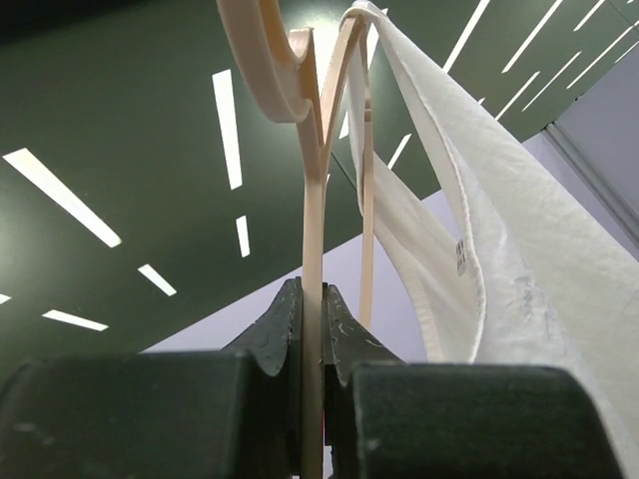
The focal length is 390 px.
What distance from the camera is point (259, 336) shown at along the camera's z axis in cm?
9.3

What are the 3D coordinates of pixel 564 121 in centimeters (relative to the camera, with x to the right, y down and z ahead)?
(54.6, -27.3, 86.3)

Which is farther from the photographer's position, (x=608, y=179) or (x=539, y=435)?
(x=608, y=179)

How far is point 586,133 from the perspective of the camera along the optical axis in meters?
0.842

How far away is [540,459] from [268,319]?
0.080 meters

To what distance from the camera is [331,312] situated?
11.0 cm

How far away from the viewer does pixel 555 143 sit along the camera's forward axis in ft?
2.916

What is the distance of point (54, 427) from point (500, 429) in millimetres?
35

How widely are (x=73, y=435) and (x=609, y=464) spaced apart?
4.1 cm

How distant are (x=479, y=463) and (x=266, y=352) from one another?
0.191 ft

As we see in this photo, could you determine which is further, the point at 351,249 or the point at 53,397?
the point at 351,249

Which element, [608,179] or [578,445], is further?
[608,179]

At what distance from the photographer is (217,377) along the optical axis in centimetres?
4.0

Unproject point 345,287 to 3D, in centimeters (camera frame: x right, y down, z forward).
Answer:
(5.2, 9.3, 81.1)

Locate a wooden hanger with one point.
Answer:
[312,200]

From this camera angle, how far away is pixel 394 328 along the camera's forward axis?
0.760 meters

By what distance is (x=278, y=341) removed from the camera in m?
0.088

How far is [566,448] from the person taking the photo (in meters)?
0.030
